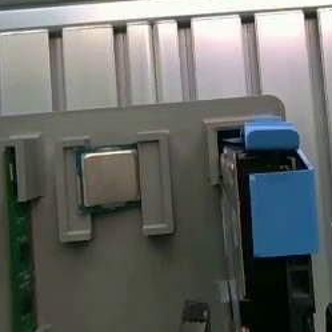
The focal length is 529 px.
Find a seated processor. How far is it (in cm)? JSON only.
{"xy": [110, 176], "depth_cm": 30.0}
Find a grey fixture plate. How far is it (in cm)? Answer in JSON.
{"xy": [140, 303], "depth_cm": 30.6}
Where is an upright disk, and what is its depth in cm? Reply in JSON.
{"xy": [278, 210], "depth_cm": 16.3}
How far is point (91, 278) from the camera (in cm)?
30.5
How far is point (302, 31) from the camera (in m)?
0.329
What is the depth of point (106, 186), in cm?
30.0
